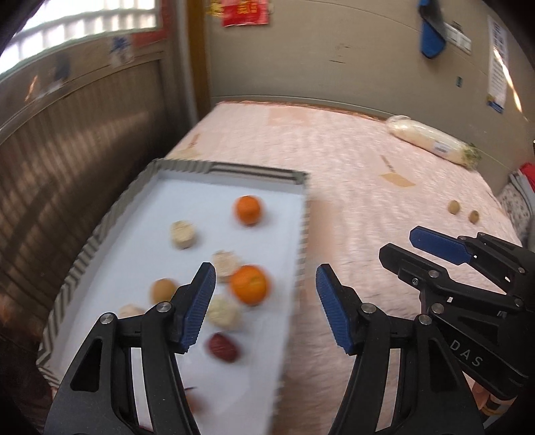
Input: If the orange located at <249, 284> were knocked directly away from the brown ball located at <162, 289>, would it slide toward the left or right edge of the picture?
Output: right
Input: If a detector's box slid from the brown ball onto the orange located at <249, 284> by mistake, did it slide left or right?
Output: right
